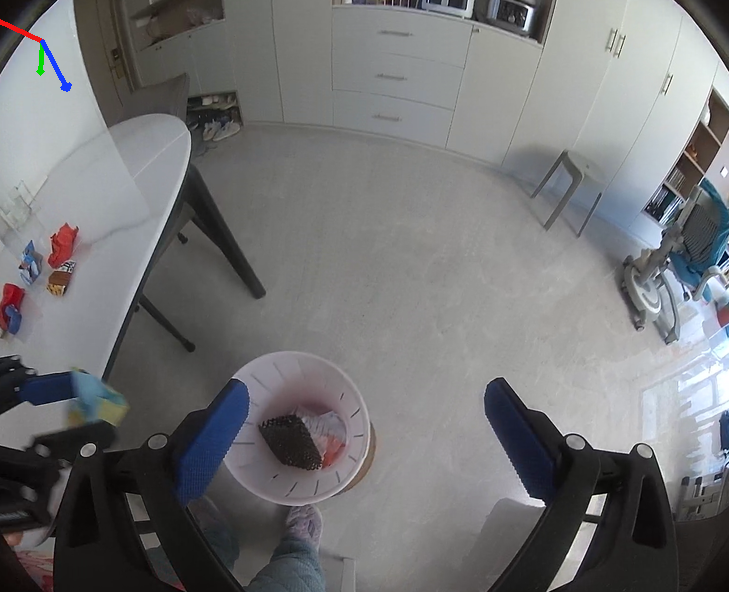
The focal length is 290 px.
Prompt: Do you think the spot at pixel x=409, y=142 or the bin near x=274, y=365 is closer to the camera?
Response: The bin near x=274, y=365

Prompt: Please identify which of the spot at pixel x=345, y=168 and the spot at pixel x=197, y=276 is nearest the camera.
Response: The spot at pixel x=197, y=276

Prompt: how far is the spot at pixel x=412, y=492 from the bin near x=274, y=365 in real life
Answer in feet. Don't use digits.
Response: Two feet

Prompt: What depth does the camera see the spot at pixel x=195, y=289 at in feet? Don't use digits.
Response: Four feet

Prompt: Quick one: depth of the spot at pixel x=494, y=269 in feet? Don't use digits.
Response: Four feet

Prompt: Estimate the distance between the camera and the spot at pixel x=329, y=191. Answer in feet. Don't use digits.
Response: Five feet

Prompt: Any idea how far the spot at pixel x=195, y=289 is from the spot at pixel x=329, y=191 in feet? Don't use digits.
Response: Three feet

